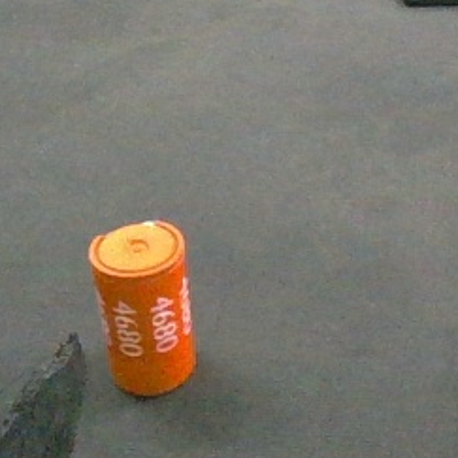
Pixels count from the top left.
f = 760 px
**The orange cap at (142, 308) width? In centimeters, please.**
Close to 4.2 centimeters.

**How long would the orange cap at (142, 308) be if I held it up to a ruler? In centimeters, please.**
It comes to about 8.8 centimeters.

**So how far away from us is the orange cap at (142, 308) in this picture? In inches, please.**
13.8 inches from the camera.

